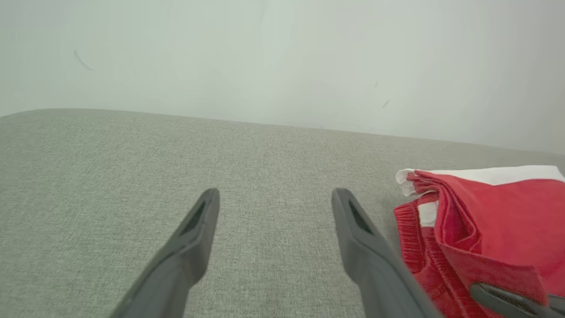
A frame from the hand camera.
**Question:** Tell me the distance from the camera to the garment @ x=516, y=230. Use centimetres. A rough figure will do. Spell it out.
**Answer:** Nineteen centimetres

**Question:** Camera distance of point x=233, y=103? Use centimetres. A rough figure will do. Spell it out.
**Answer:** Fifty-four centimetres

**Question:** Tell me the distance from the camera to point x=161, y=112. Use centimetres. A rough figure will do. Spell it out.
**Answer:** Fifty-three centimetres

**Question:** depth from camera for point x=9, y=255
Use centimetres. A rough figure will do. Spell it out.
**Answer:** Sixteen centimetres

